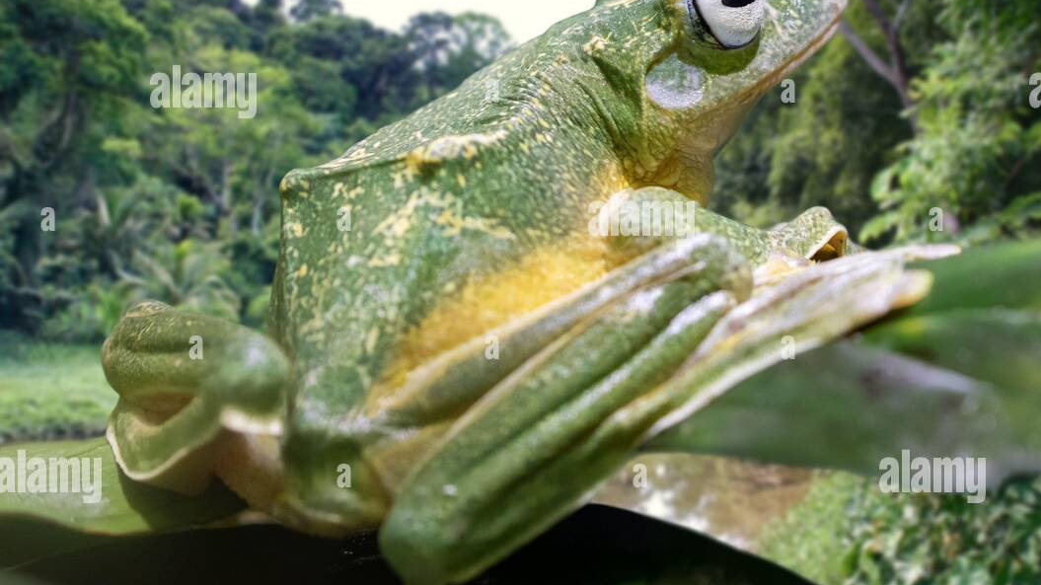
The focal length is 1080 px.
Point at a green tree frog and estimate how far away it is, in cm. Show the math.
Position in the image: (513, 284)
Edge pixels: (174, 489), (841, 15)
Apparent size = sqrt((841 - 174)^2 + (489 - 15)^2) = 818 px
Real size: about 8.0 cm
Distance = focal length * real size / apparent size = 1080 * 8.0 / 818 = 10.6 cm
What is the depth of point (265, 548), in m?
0.12
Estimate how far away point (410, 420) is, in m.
0.10
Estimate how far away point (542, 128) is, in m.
0.12
